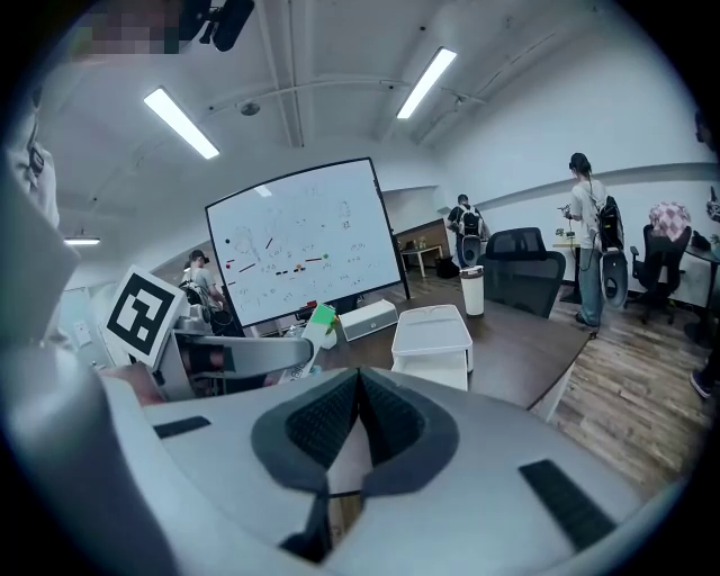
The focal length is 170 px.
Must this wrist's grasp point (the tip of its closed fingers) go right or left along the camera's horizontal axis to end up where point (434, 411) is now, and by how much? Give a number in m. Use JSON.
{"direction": "right", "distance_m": 0.038}

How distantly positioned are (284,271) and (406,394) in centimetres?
108.4

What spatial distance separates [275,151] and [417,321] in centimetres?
366.5

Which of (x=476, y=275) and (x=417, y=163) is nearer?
(x=476, y=275)

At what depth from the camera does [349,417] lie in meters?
0.090

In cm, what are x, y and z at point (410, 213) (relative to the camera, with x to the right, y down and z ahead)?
(127.3, -184.3, 403.0)

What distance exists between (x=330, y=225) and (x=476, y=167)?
3.133 meters

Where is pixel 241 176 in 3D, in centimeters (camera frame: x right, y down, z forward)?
(-213.7, -197.6, 237.5)

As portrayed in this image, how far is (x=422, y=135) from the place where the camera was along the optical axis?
8.961ft

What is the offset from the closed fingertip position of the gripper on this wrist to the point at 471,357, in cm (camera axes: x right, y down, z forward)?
(27.7, 12.0, 24.2)

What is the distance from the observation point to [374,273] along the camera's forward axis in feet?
3.652

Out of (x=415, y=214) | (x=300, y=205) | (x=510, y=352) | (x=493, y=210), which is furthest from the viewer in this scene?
(x=415, y=214)

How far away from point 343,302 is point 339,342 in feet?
1.996

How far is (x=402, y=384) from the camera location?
0.081 meters

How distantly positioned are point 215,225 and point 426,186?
3827 millimetres

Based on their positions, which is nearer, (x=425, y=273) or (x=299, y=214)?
(x=299, y=214)

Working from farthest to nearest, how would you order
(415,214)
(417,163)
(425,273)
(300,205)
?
(425,273)
(415,214)
(417,163)
(300,205)

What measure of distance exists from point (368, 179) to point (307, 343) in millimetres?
1149

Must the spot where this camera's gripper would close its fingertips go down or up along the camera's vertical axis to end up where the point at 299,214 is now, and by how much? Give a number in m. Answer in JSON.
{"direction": "up", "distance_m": 0.499}

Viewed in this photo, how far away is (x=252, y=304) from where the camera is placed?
101.8cm

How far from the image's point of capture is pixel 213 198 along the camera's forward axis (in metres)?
2.314

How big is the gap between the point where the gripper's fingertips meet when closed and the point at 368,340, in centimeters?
57.4

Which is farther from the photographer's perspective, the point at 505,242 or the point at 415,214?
the point at 415,214

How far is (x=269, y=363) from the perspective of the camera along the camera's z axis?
0.400 ft

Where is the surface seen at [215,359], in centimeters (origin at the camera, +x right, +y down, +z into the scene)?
(-11.4, 5.8, 10.4)

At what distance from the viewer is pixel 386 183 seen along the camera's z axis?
3.073m

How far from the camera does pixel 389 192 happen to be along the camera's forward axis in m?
3.347
